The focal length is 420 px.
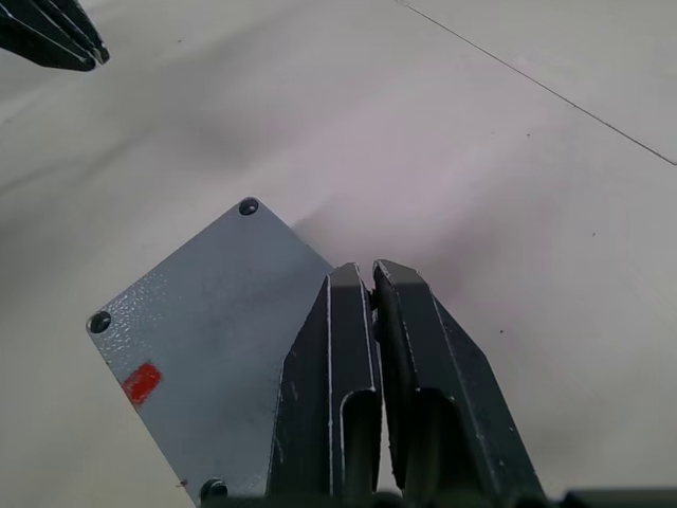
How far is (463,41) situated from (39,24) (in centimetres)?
22.3

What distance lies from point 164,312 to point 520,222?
152 mm

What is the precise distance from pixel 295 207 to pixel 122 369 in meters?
0.114

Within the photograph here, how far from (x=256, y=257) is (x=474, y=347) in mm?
84

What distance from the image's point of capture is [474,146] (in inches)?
8.43

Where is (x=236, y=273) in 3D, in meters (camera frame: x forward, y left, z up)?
(0.133, 0.033, -0.008)

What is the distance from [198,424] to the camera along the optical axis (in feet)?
0.366

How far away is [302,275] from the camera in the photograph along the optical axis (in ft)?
0.430

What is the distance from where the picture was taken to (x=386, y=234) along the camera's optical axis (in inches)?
7.72

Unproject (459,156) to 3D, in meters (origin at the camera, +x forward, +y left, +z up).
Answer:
(0.213, -0.062, 0.048)

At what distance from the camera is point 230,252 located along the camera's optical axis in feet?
0.453

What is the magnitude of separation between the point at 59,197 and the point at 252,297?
188 mm

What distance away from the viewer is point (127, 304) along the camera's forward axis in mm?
137

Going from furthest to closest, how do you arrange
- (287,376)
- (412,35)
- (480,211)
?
(412,35) > (480,211) > (287,376)

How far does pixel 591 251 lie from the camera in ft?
0.573

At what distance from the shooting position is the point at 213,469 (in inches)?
4.16

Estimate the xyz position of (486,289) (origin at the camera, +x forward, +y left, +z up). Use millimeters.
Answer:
(174, -62, -17)

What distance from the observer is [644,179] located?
7.44 inches

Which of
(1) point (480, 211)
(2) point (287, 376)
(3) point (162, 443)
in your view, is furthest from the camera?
(1) point (480, 211)

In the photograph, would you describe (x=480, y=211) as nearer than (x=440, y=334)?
No

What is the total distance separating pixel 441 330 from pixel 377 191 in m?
0.147

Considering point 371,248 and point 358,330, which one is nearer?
point 358,330

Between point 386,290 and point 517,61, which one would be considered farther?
point 517,61
